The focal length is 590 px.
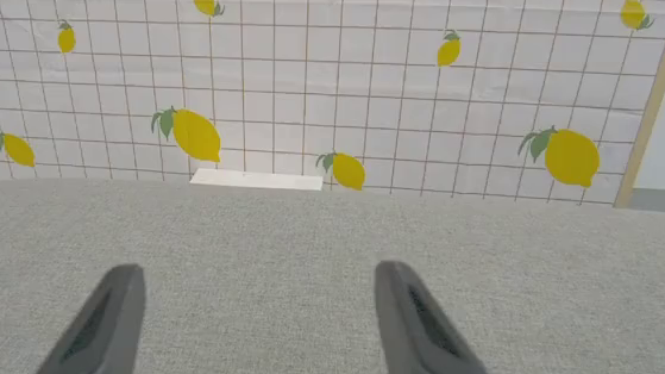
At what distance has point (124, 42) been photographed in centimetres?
90.7

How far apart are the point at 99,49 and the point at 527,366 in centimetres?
84.3

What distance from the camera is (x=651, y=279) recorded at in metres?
0.363

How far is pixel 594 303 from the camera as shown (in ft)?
1.097

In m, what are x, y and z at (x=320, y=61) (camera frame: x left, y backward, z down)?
(0.023, -0.912, -0.190)

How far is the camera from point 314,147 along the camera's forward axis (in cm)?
97.4

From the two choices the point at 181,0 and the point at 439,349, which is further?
the point at 181,0

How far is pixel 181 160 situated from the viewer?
0.994 metres

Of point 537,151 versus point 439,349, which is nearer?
point 439,349

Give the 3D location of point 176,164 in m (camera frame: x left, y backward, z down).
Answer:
(0.275, -0.999, -0.041)

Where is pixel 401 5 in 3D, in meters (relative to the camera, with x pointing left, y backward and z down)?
(-0.091, -0.874, -0.255)

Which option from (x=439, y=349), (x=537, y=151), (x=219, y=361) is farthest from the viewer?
(x=537, y=151)

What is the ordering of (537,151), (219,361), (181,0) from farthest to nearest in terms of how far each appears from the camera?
(537,151) → (181,0) → (219,361)

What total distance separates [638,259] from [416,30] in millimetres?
577

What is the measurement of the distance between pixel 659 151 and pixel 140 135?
0.921 meters

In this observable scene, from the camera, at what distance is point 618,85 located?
2.996 feet

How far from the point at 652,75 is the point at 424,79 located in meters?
0.312

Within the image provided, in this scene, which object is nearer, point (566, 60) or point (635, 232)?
point (635, 232)

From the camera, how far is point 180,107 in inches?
37.50

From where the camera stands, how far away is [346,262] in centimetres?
35.8

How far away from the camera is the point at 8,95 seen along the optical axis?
3.130 feet

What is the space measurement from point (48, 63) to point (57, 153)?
164 millimetres

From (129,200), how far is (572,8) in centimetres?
69.4
